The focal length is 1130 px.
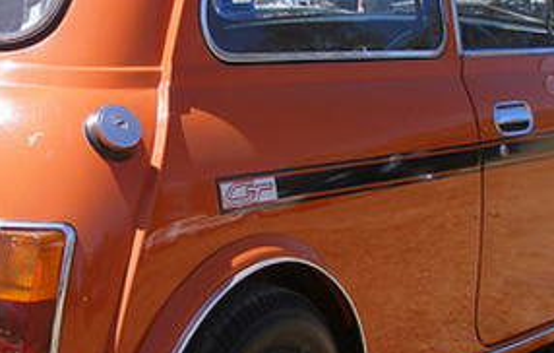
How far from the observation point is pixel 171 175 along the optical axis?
2.52 metres

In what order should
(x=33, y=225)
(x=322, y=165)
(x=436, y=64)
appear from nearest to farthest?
1. (x=33, y=225)
2. (x=322, y=165)
3. (x=436, y=64)

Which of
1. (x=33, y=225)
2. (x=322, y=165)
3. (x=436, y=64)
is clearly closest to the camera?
(x=33, y=225)

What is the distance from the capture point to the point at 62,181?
2.37m

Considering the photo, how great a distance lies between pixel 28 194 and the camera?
2347 millimetres

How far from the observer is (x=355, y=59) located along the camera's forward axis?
321cm

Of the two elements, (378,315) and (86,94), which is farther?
(378,315)

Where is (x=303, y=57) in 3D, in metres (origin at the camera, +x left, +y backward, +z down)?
(-0.07, -3.03, -0.32)

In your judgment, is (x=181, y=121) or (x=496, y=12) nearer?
(x=181, y=121)

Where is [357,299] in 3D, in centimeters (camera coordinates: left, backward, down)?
(-21, -307, 33)

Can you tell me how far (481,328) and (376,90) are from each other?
34.9 inches

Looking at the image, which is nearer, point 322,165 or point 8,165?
point 8,165

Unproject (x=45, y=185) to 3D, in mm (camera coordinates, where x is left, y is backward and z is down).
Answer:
(488, -2360, 18)

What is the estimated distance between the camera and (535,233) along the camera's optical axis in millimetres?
3779

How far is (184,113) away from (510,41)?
1640 millimetres

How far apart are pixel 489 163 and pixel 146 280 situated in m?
1.45

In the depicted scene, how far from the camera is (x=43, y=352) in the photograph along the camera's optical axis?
230cm

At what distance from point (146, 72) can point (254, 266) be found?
519 mm

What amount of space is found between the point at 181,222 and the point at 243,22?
0.65 meters

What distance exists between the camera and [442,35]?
3.53 metres

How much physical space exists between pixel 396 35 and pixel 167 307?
129 centimetres

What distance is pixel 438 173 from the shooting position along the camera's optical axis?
10.9 ft

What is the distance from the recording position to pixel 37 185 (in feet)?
7.74
